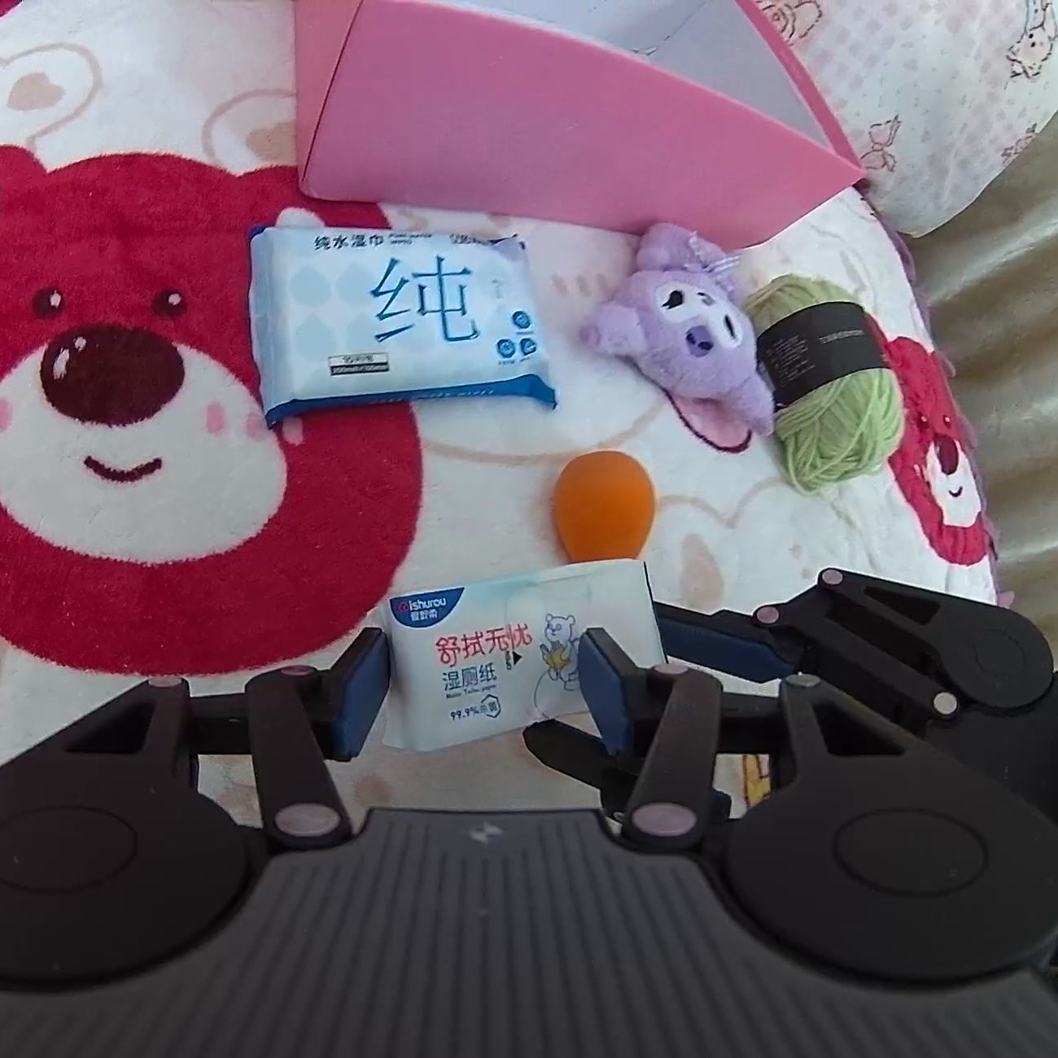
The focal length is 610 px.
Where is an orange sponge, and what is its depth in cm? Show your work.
Position in the image: (603, 505)
Edge pixels: (550, 509), (656, 502)
Size in the image = √((656 - 550)² + (509 - 502)²) = 106 px
Real size ≈ 4.2 cm
Depth = focal length × real size / size in the image = 610 × 4.2 / 106 = 24.2 cm
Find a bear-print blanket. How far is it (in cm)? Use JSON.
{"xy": [69, 570], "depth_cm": 16.4}
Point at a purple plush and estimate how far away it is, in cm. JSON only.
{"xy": [687, 350], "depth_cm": 26.6}
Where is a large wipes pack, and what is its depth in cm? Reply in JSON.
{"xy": [400, 321], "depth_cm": 22.2}
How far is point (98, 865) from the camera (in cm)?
4.6
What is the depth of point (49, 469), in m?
0.167
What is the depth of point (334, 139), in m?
0.199
